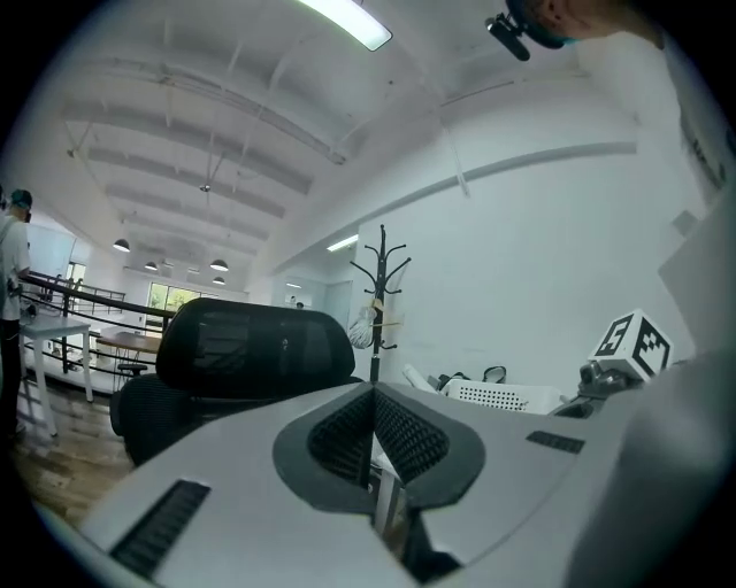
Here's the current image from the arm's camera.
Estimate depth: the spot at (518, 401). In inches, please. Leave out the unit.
16.3

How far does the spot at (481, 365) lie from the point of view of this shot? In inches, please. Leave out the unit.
30.7

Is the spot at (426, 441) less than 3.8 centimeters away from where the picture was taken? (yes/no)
no

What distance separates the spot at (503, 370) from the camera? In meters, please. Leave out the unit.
0.694

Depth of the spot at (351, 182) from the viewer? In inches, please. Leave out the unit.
79.2

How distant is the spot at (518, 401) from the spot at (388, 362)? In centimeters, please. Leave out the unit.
85.7

